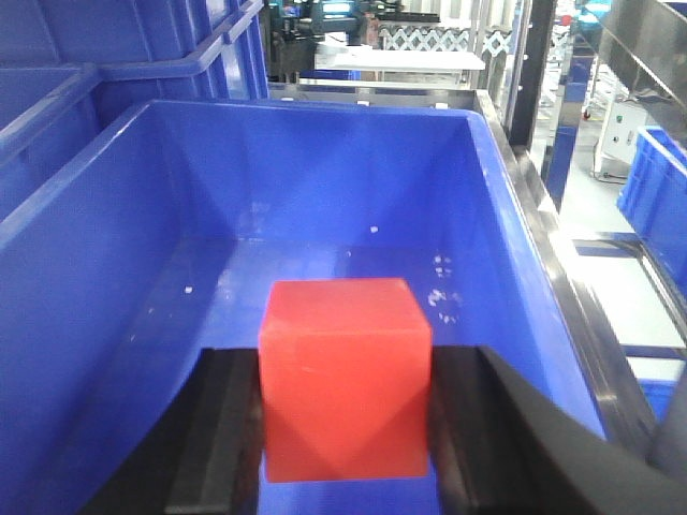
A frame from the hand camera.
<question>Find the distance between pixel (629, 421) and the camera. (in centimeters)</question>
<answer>42.1 cm</answer>
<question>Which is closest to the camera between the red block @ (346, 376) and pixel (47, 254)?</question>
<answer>the red block @ (346, 376)</answer>
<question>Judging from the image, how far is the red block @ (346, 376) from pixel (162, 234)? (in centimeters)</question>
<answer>51.1 cm</answer>
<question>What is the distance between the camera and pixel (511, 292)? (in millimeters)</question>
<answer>328 mm</answer>
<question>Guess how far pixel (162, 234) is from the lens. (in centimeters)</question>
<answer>57.7 cm</answer>
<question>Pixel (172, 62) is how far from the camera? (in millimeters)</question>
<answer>557 mm</answer>
